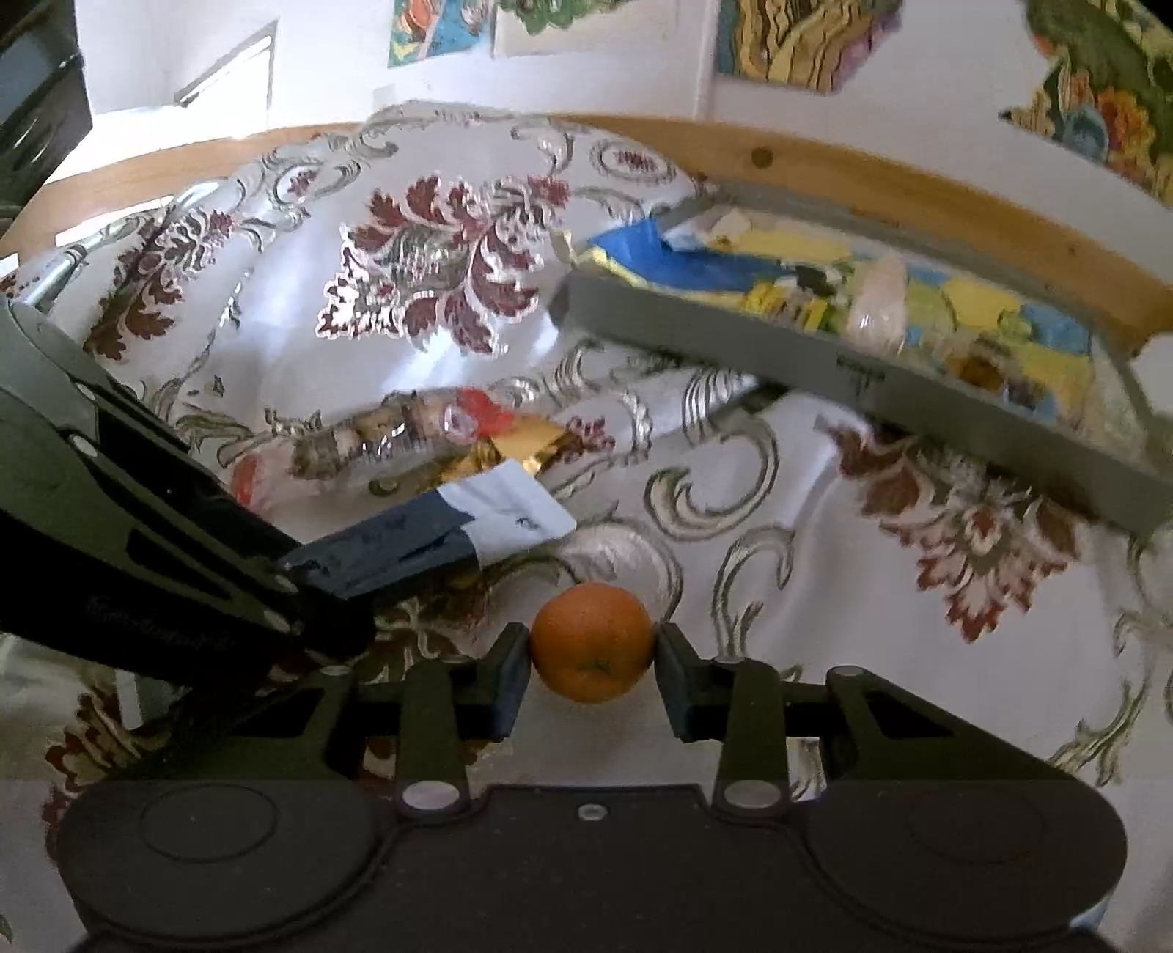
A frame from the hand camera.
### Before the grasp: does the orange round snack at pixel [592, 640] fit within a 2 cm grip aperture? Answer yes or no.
no

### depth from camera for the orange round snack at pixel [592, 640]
The depth is 13.0 cm.

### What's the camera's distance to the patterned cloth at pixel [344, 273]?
Approximately 29.7 cm.

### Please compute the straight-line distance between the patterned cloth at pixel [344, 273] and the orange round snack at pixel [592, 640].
About 29.0 cm, straight-line.

